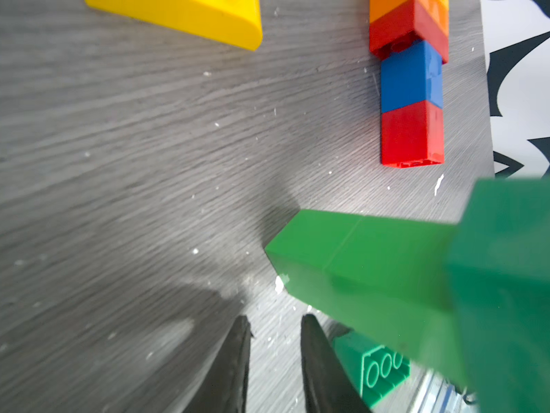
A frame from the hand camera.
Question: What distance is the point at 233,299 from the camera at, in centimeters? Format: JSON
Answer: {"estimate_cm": 9.9}

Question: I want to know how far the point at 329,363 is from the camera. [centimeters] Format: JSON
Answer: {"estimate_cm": 6.9}

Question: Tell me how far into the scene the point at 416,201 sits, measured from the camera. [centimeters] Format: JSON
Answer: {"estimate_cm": 21.4}

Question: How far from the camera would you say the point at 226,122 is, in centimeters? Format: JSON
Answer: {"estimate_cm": 9.2}

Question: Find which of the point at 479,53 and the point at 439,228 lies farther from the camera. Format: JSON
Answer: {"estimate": "point at 479,53"}

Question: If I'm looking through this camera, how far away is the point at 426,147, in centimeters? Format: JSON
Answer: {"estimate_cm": 14.7}

